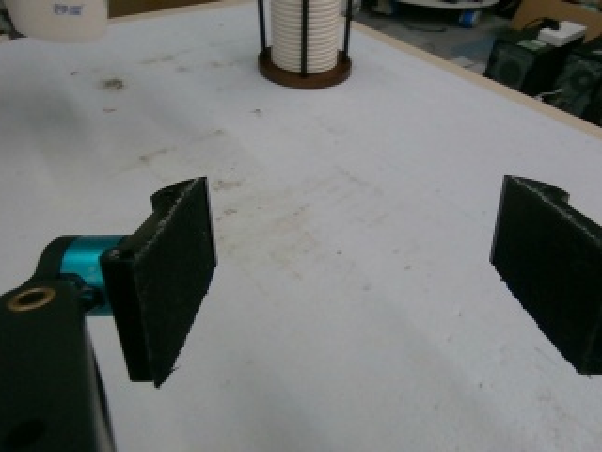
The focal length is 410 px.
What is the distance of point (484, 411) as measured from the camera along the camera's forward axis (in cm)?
19.2

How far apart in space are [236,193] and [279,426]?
0.17 metres

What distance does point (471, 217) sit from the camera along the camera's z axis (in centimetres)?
29.3

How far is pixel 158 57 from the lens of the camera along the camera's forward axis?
18.85 inches

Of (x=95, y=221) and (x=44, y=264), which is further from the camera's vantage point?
(x=95, y=221)

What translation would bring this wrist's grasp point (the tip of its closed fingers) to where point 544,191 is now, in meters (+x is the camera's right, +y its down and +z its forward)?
(0.042, -0.014, -0.020)

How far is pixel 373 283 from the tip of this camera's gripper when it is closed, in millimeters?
142

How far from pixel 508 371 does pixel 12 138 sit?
405mm

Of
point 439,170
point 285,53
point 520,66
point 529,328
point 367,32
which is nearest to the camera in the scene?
point 529,328

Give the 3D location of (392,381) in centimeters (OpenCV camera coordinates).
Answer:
(4.6, 7.8, 20.2)

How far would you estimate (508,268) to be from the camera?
105 mm

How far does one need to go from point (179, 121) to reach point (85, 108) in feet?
0.30

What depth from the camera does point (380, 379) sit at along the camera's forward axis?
0.20 metres

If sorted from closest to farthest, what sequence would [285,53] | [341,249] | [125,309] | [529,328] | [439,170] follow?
[125,309], [529,328], [341,249], [439,170], [285,53]

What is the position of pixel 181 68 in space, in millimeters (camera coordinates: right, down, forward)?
(-132, -174, 459)

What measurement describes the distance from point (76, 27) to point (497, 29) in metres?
3.05

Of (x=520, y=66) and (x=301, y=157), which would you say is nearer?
(x=301, y=157)

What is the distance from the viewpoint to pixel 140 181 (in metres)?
0.31

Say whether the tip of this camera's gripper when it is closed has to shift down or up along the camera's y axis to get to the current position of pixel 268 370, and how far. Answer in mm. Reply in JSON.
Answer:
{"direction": "down", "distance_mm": 66}

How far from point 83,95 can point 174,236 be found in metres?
0.39

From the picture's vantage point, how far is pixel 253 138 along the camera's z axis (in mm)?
360

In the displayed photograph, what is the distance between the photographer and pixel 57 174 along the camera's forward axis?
12.45 inches

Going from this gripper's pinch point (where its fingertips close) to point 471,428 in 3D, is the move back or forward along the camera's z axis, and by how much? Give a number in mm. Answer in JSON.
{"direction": "forward", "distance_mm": 75}

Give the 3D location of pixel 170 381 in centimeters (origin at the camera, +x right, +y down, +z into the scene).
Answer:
(-6.3, 7.5, 20.2)

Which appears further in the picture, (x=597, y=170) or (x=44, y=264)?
(x=597, y=170)

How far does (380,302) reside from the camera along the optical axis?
0.779 ft

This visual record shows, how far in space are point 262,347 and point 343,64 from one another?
352 millimetres
